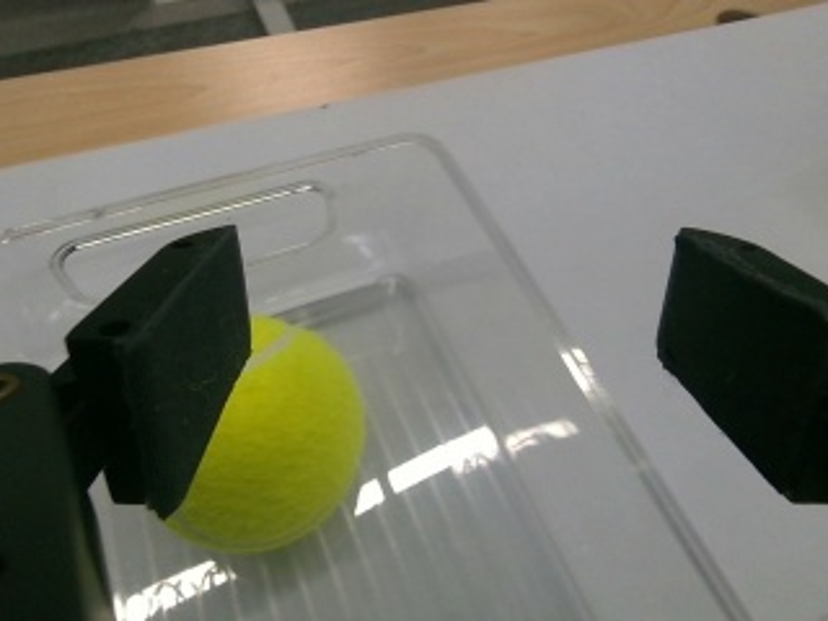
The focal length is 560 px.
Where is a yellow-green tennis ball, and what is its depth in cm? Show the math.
Position in the image: (283, 451)
Edges: (238, 549), (327, 343)
Apparent span = √((327 - 238)² + (549 - 343)²) = 224 px
Real span ≈ 5.9 cm
Distance = focal length · real span / apparent span = 560 · 5.9 / 224 = 14.8 cm
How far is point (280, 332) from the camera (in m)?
0.156
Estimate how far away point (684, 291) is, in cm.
9.8
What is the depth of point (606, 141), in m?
0.308
